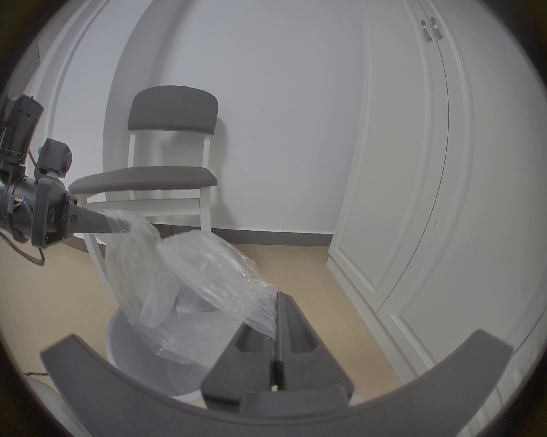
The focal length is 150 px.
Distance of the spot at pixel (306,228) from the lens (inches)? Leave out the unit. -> 36.4
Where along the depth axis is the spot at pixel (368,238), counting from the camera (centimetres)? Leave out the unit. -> 47.8
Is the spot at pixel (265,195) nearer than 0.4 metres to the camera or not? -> No.
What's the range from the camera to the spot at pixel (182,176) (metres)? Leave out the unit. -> 0.282
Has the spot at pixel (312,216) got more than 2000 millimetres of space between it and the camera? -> No.
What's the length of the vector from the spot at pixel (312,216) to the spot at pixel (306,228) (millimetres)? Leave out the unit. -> 92
